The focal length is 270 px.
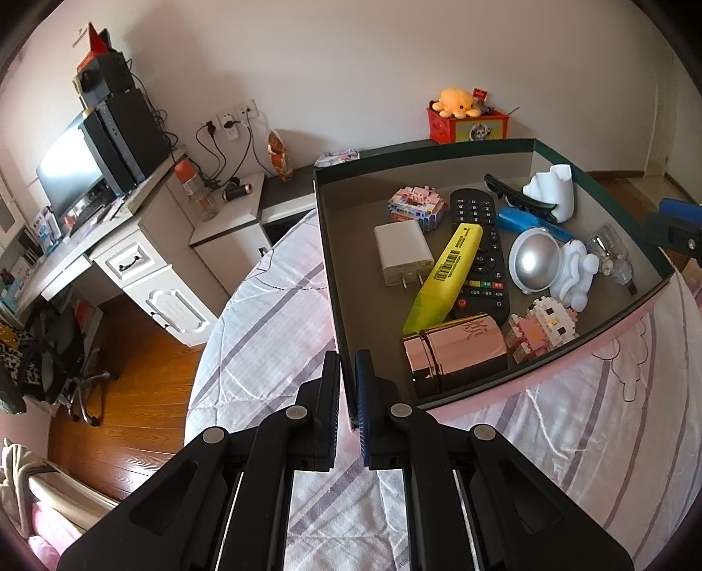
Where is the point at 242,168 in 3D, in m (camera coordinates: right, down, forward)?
(-0.457, -0.545, 1.075)

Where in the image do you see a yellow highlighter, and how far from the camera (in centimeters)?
(443, 281), 17.1 centimeters

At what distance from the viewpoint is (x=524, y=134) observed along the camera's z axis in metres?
1.088

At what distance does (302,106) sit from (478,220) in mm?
1036

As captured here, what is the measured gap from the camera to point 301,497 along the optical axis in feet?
0.406

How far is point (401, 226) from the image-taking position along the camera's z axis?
0.214 meters

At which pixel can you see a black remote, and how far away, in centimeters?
(481, 250), 19.1 centimeters

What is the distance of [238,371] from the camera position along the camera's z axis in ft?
0.618

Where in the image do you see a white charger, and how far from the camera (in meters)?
(399, 252), 0.198 meters

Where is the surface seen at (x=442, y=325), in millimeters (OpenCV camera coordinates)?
(52, 19, 137)

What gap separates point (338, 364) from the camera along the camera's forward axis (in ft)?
0.351

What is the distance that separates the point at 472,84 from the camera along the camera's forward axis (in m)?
0.895

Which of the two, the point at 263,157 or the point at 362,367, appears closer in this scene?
the point at 362,367

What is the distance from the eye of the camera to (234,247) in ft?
3.104

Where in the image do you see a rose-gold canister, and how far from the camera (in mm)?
[456,355], 119 mm

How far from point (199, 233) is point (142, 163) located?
0.366 metres

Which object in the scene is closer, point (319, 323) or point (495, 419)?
point (495, 419)

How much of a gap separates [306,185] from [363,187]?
0.799 m

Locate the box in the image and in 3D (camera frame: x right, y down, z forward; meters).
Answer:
(334, 285), at (-0.006, -0.002, 0.152)

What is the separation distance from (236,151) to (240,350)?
110.8 cm

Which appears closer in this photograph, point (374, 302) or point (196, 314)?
point (374, 302)

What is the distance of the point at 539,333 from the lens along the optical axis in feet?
0.435
